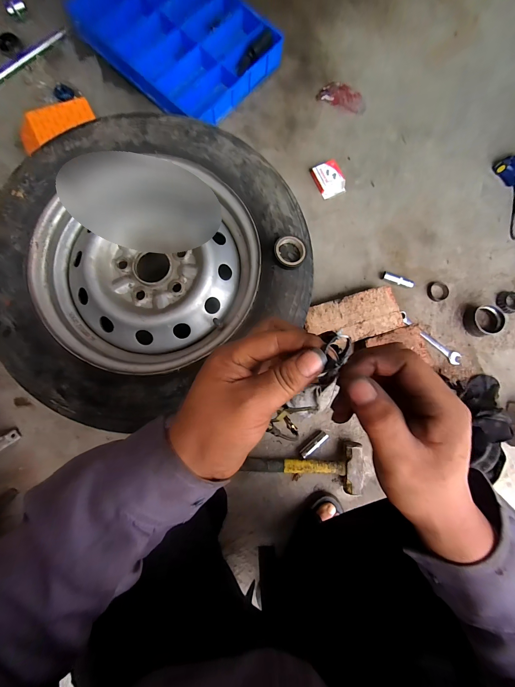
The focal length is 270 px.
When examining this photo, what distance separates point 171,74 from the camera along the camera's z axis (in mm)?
700

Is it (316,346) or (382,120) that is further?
(382,120)

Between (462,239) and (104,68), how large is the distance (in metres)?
1.08

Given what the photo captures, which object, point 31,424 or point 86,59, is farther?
point 86,59

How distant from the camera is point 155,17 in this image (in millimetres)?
698

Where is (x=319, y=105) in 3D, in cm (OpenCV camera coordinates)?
(17.1, -65.6, 74.6)

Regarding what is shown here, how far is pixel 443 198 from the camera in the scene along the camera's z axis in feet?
2.39

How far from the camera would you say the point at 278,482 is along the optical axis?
2.082 feet

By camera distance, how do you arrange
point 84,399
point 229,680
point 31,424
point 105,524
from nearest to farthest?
1. point 105,524
2. point 229,680
3. point 84,399
4. point 31,424

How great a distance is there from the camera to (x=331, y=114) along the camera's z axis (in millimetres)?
741

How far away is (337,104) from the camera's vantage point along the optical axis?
742mm

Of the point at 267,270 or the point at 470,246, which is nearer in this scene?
the point at 267,270

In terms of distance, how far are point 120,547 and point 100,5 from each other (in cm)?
113.3

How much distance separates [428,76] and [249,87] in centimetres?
50.8

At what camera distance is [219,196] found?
52.9cm

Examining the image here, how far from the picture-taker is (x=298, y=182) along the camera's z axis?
72.6 centimetres

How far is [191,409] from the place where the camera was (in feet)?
0.62

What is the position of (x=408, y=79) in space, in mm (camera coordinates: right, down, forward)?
(420, -737, 754)

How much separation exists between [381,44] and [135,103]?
2.325ft

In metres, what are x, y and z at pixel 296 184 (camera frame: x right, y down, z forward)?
(0.103, -0.428, 0.726)

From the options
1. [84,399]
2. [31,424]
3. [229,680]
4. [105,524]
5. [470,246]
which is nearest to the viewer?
[105,524]

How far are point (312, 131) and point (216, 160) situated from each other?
400 mm

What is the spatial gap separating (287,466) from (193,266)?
481mm
